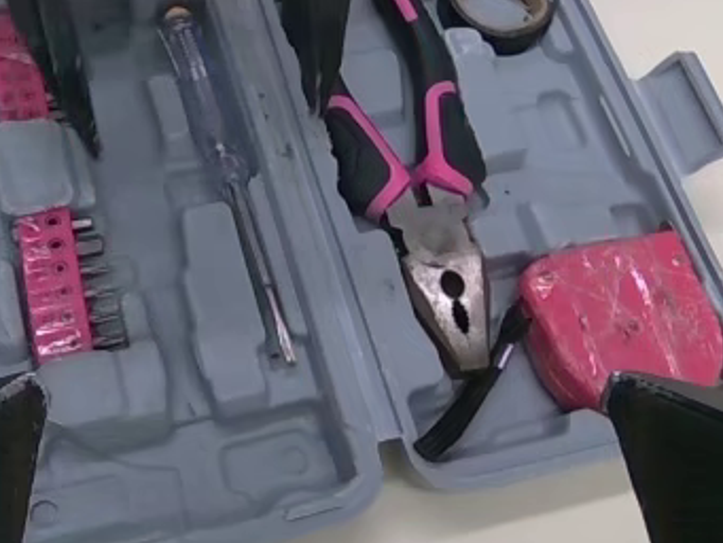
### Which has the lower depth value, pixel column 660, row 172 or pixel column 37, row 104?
pixel column 37, row 104

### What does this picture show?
It shows an open plastic toolbox with hand tools in its moulded compartments, seen from a gripper's camera.

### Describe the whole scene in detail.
An open grey-blue plastic tool case lies on a pale surface, holding pliers with black and pink handles, a screwdriver with a clear handle, pink holders of screwdriver bits, and a scuffed pink tape measure. A roll of black tape sits near the top, and a short black item lies beside the tape measure. Dark gripper parts show at the left and right edges.

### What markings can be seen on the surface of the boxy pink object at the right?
Its surface is covered in pale scratches and scuffs.

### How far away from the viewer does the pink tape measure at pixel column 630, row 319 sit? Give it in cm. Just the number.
26.1

